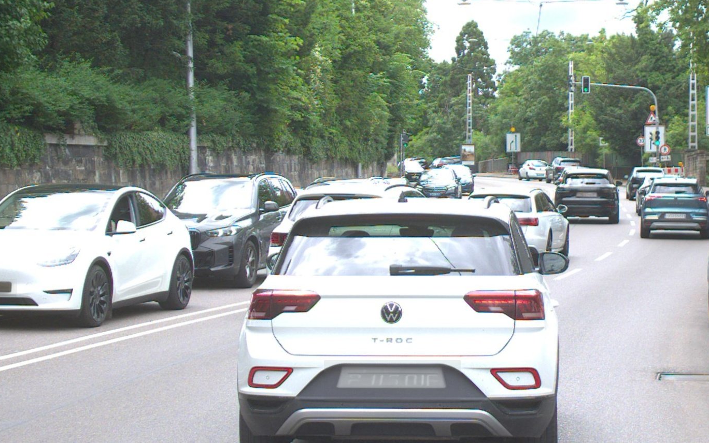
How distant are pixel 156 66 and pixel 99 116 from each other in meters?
4.37

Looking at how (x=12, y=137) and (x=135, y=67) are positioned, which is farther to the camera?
(x=135, y=67)

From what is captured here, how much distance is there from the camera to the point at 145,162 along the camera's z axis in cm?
4041

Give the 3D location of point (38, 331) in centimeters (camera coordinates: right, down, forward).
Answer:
(-345, 120, 1946)

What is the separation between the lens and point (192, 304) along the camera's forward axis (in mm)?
22754

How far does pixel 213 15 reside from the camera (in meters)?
44.8

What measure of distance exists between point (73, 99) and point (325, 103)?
73.9 feet

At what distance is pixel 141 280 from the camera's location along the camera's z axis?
21.0m

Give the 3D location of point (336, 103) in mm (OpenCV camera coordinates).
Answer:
(-611, -3918, 59741)

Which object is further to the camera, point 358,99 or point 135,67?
point 358,99

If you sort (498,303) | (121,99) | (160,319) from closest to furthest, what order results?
(498,303)
(160,319)
(121,99)

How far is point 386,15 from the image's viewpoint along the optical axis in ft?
245

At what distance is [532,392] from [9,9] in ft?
81.8

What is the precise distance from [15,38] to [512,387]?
25.1 m

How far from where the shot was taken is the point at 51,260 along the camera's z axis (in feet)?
64.2

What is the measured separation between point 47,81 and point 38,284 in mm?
15913

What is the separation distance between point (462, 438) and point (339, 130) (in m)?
54.6

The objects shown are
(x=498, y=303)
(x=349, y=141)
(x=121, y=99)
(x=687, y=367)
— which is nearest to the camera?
(x=498, y=303)

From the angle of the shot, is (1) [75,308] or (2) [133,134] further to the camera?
(2) [133,134]

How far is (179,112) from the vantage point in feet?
141

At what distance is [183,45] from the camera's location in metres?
42.8

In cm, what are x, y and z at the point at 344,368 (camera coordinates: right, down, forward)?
(-5, 73, 883)

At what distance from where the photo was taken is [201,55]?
1739 inches
